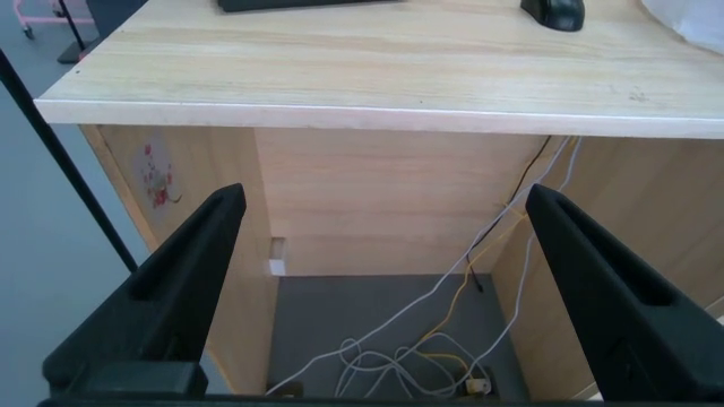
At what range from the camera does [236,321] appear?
0.702 metres

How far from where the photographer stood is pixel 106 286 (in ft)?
4.525

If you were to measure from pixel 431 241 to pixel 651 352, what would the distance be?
1125 mm

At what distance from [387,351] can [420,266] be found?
29.8cm

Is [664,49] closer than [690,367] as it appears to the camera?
No

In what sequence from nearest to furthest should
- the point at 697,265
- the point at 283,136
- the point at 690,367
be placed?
the point at 690,367
the point at 697,265
the point at 283,136

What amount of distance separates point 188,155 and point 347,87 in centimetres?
27.7

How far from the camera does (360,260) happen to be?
1238 millimetres

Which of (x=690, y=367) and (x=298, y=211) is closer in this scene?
(x=690, y=367)

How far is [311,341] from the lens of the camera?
1133 mm

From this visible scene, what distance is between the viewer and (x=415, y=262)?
126.8 centimetres

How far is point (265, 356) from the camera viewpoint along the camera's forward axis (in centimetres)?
102.1

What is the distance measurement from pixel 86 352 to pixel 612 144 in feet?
3.050

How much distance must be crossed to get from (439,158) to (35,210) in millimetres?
1659

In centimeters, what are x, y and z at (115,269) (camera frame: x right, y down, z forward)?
(-92.0, 22.7, 141.9)

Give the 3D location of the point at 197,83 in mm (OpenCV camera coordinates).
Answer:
(-112, -85, 258)

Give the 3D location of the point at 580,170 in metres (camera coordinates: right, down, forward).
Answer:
(0.505, -0.089, 0.883)

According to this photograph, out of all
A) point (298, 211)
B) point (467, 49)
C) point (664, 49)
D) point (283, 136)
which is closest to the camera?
point (467, 49)

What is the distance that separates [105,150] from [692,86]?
0.476 metres

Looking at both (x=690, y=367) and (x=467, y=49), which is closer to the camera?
(x=690, y=367)

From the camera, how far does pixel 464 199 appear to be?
1065mm

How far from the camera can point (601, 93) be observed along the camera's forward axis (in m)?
0.293

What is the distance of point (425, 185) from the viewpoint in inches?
40.14
